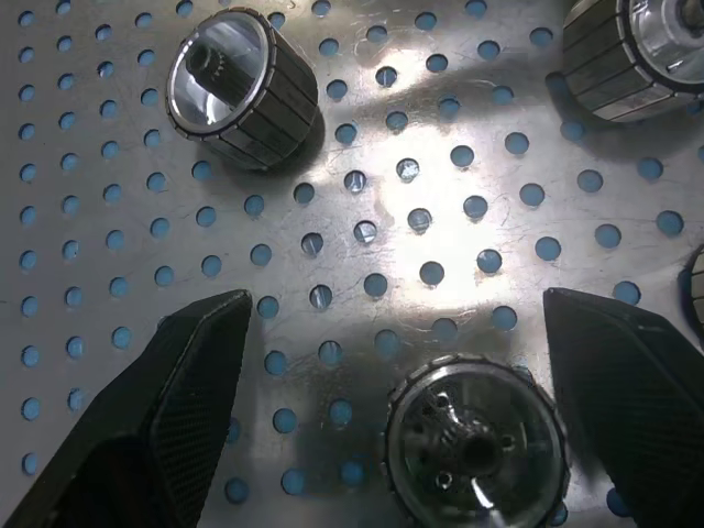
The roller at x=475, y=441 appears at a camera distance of 0.086 meters.
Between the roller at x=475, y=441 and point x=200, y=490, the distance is 0.052 meters.
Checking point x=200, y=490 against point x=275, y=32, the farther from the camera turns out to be point x=275, y=32.
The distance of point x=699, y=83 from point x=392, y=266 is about 0.078 meters.
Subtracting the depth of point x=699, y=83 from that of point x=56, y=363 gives 0.028 meters.
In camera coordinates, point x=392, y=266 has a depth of 0.109 meters.
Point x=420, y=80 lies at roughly 0.117 meters from the camera.
